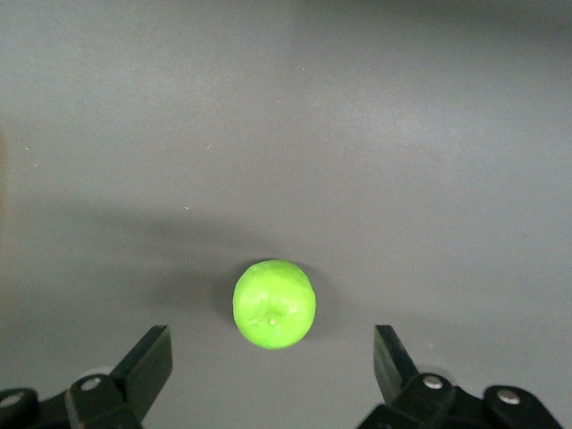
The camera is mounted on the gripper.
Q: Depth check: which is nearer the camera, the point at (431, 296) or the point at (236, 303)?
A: point at (236, 303)
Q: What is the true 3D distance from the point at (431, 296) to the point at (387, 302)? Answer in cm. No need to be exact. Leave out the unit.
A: 5
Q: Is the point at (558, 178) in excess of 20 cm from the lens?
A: yes
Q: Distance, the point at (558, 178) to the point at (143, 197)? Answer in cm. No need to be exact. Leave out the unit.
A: 41
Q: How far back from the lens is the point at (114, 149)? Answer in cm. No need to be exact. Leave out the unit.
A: 33
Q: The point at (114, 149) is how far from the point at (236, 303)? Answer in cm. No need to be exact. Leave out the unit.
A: 19
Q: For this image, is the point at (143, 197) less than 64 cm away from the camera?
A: yes
